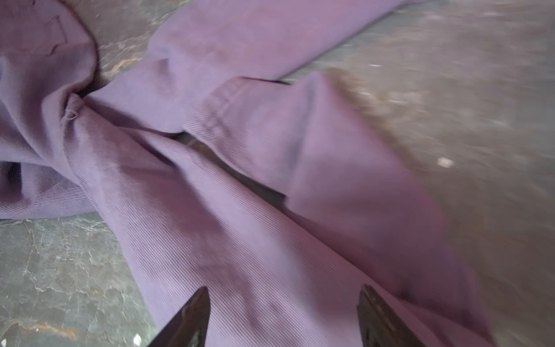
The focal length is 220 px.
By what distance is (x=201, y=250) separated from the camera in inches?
5.89

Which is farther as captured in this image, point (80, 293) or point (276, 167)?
point (80, 293)

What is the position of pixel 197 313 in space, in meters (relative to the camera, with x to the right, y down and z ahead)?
(-0.028, 0.047, 0.079)

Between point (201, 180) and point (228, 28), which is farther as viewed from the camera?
point (228, 28)

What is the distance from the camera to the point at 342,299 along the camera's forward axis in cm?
12.7

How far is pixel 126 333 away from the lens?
18.6 centimetres

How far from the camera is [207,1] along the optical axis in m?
0.249

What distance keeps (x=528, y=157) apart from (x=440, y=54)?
9.9 cm

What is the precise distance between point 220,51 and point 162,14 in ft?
0.326

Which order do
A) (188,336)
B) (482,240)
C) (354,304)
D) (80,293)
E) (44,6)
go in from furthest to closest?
1. (44,6)
2. (80,293)
3. (482,240)
4. (354,304)
5. (188,336)

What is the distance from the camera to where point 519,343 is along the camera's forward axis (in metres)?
0.136

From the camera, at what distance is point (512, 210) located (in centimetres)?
15.2

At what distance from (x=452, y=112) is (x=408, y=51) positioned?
0.062 m

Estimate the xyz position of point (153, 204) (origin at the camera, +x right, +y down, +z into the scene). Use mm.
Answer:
(-89, 21, 161)

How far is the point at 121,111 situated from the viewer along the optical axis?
0.741ft

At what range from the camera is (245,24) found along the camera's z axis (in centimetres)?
23.0

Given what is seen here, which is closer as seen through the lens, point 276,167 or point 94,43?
point 276,167

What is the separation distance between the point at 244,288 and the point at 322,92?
14.3 cm

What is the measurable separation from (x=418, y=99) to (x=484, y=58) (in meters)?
0.062

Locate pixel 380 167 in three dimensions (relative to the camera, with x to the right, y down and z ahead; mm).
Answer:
(73, -4, 155)

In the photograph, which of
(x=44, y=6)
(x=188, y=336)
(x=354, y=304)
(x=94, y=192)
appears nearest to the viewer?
(x=188, y=336)

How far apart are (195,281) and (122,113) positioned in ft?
0.591

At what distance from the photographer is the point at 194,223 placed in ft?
0.521
